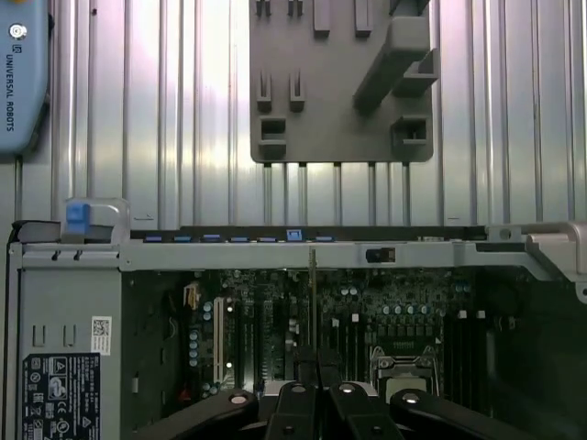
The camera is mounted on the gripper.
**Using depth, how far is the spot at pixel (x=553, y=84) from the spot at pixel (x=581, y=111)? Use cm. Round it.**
5 centimeters.

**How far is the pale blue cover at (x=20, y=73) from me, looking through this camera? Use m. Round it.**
0.37 meters.

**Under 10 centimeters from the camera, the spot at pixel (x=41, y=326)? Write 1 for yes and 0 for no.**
0

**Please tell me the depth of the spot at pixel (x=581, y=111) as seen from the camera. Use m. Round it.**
0.43 meters.

